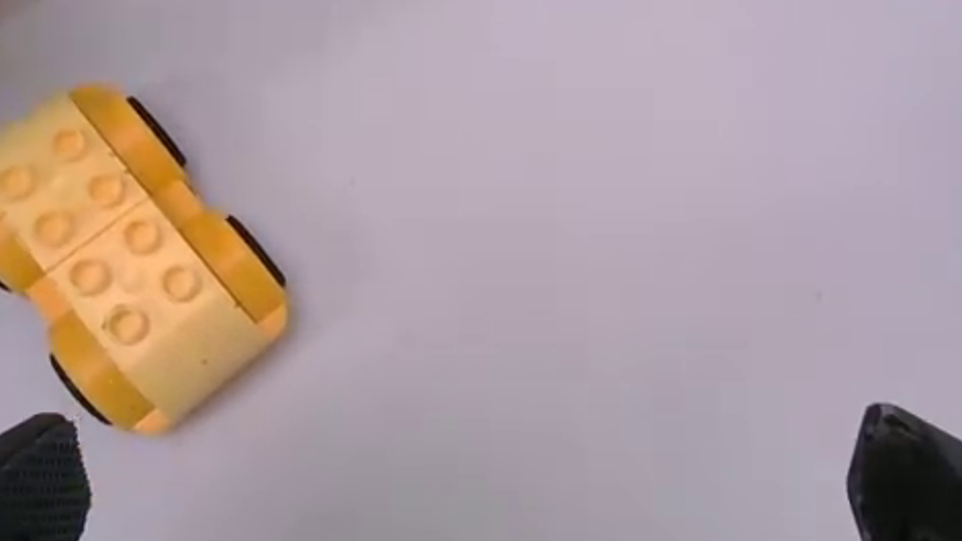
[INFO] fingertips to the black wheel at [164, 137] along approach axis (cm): 15.2
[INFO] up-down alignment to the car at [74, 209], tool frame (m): down 0.028
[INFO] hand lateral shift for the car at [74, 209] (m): left 0.100
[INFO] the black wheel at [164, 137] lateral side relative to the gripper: left
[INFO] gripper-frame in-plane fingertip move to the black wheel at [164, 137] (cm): left 9.2, down 2.7
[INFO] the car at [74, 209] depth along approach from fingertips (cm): 10.9
